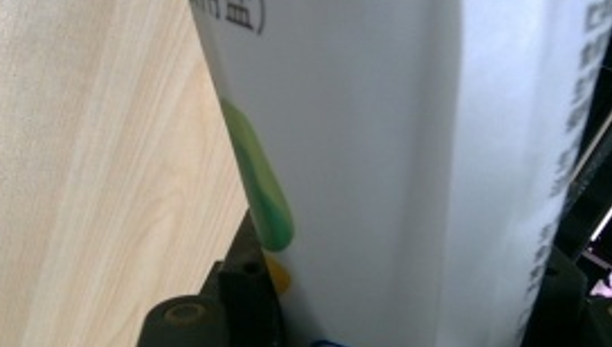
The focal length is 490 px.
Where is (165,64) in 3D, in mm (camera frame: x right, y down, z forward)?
(-64, -50, 231)

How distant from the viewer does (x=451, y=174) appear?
5.1cm

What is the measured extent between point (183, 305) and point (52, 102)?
0.521 feet

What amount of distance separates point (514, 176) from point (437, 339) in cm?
2.6

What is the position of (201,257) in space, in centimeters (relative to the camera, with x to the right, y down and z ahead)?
(-7.0, 5.7, 33.1)

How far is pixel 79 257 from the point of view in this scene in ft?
0.823

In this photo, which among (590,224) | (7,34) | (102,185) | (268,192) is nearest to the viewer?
(268,192)

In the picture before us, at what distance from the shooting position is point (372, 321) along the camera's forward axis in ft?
0.223

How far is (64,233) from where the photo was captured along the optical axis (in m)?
0.237

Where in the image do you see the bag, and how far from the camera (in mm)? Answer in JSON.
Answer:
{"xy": [388, 136], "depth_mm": 52}

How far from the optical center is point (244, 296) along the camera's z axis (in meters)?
0.078

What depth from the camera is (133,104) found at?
229mm

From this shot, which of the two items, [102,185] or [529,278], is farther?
[102,185]

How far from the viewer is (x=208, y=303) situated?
0.242 feet

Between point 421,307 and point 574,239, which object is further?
point 574,239

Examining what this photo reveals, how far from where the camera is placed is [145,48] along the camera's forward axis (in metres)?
0.219

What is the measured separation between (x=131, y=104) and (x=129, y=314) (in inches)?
5.58
